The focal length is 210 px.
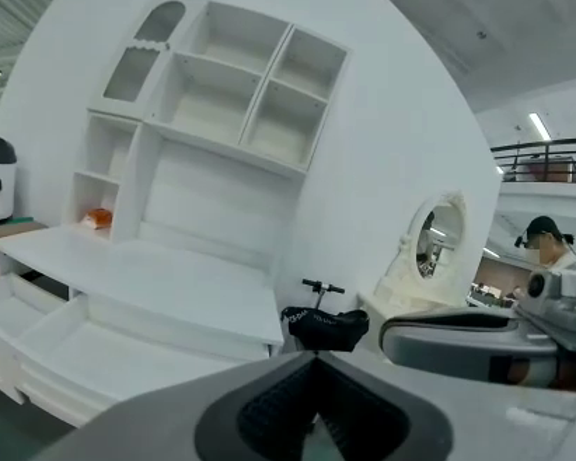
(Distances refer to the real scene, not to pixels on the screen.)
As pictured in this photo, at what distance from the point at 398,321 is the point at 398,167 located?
124.8cm

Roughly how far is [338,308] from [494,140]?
5.140 meters

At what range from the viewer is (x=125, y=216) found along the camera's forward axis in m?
0.802

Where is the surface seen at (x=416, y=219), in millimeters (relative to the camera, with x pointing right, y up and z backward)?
(790, 80, -1165)

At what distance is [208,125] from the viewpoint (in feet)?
3.128

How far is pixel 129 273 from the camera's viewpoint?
594mm

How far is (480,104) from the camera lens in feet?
10.754

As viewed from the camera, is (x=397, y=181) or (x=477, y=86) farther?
(x=477, y=86)

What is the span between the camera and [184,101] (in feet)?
3.024

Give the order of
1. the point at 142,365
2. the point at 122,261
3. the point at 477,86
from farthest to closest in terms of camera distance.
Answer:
the point at 477,86 → the point at 122,261 → the point at 142,365

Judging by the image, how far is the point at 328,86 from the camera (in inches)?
37.21

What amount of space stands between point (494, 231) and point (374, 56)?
5.180 meters

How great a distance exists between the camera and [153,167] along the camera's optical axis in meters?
0.925

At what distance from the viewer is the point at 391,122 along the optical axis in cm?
108.6

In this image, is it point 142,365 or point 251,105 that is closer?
point 142,365

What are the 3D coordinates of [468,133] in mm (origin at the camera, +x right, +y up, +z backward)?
(1309, 753, -1182)

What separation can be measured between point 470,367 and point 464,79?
20.819ft

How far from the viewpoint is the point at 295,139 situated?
102.2cm

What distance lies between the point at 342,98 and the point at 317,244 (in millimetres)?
809

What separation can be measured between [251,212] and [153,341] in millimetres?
703

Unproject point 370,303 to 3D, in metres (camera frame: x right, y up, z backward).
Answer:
(0.447, -0.397, -1.054)

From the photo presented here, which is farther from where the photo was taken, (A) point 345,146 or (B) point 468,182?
(B) point 468,182

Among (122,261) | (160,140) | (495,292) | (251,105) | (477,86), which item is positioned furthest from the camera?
(495,292)
